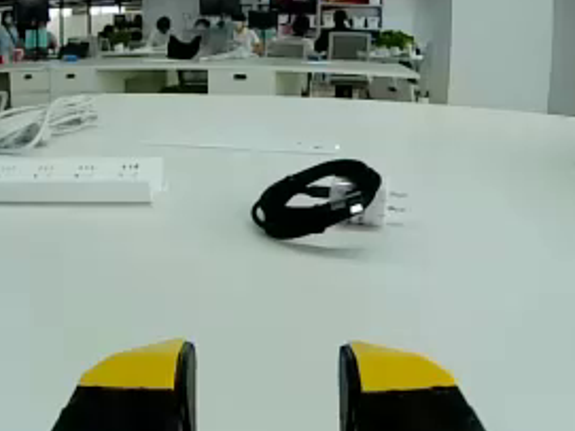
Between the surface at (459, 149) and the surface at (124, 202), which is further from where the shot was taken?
The surface at (459, 149) is deeper.
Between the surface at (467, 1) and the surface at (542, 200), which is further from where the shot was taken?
The surface at (467, 1) is deeper.
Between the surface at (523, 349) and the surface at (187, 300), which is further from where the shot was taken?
The surface at (187, 300) is deeper.
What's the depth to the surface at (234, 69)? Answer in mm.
Around 2610 millimetres.
